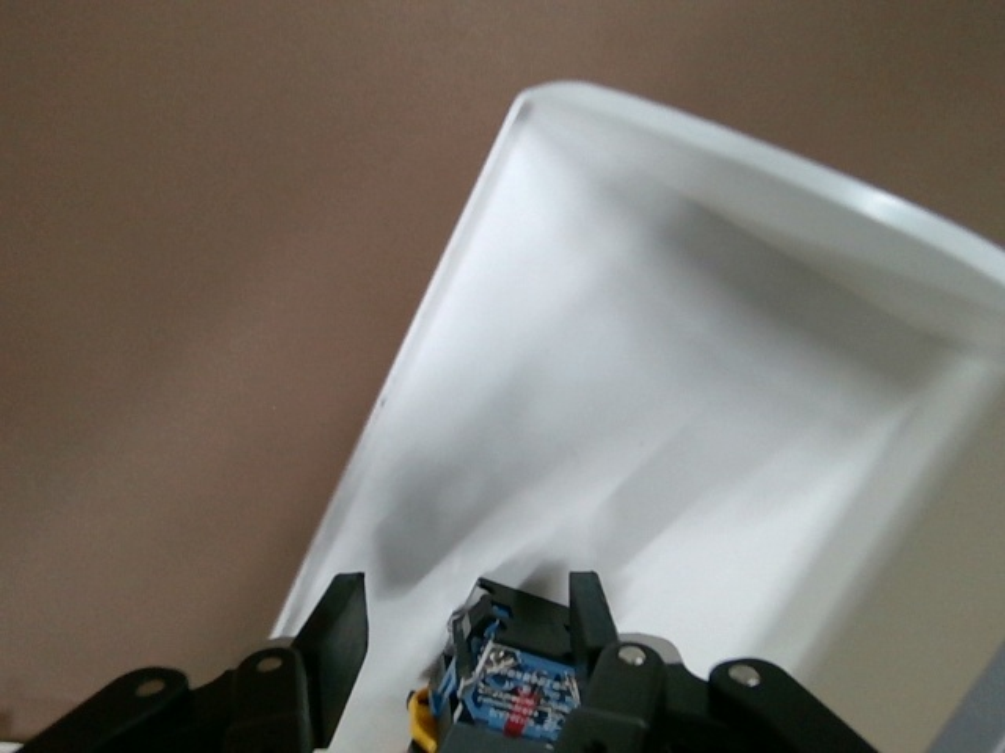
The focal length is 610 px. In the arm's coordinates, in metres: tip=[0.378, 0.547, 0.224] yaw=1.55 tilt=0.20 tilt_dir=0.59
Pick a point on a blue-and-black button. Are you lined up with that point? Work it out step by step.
Blue-and-black button: at (509, 676)
Spot straight below the gripper: (464, 575)
Error right in the image ~ 0.010 m
Error up in the image ~ -0.012 m
Image right, in the arm's axes = (cos(yaw), sin(yaw)) = (cos(1.55), sin(1.55)) = (0.021, 1.000)
Image up, in the arm's axes = (-sin(yaw), cos(yaw)) = (-1.000, 0.021)
Move = error right * image right + error up * image up = 0.010 * (0.021, 1.000) + (-0.012) * (-1.000, 0.021) = (0.012, 0.010) m
Target = tip + move = (0.378, 0.547) + (0.012, 0.010) = (0.390, 0.557) m
Distance to move = sqrt(0.012**2 + 0.010**2) = 0.016 m
Lined up (within 0.02 m)? 0.016 < 0.02, so yes
